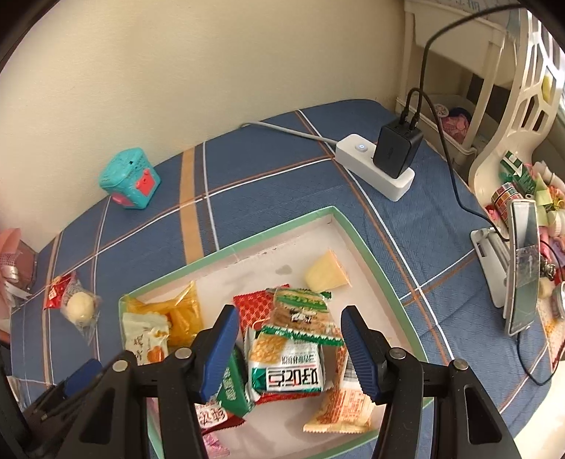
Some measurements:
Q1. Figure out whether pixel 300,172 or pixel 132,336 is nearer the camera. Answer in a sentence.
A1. Pixel 132,336 is nearer.

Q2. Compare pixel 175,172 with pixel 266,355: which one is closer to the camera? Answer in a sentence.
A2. It's pixel 266,355.

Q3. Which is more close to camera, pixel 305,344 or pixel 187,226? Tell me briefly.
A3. Should be pixel 305,344.

